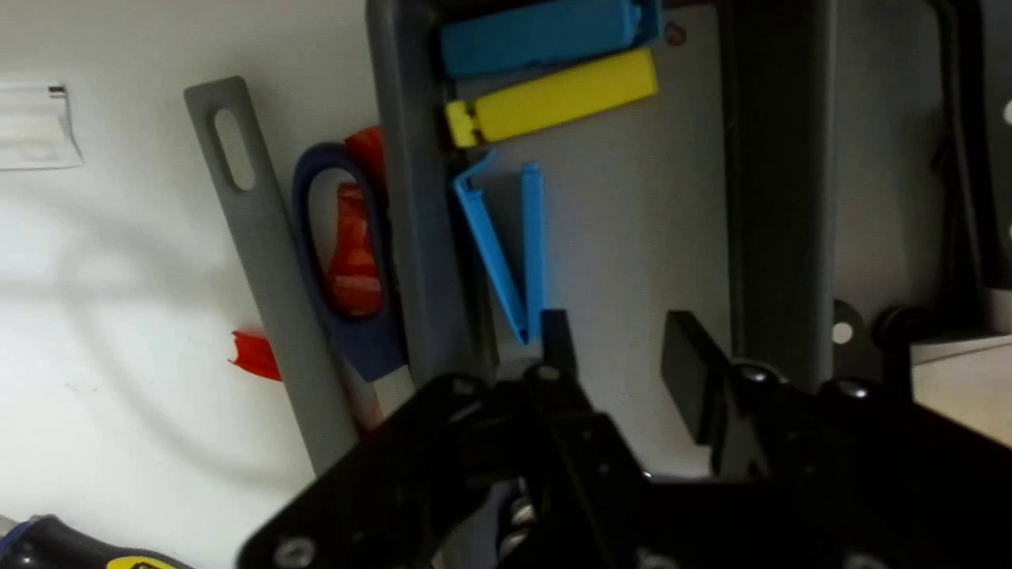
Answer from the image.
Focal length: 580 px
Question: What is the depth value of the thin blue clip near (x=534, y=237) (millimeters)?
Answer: 177 mm, roughly.

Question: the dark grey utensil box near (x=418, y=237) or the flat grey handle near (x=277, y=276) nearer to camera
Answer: The dark grey utensil box is the nearer one.

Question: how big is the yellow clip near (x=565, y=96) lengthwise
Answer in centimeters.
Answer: I'd say 6 cm.

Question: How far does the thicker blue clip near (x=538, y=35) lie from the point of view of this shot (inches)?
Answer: Roughly 6 in.

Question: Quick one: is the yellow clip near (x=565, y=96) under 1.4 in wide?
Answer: Yes.

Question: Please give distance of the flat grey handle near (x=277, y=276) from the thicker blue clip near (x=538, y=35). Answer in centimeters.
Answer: That's roughly 11 cm.

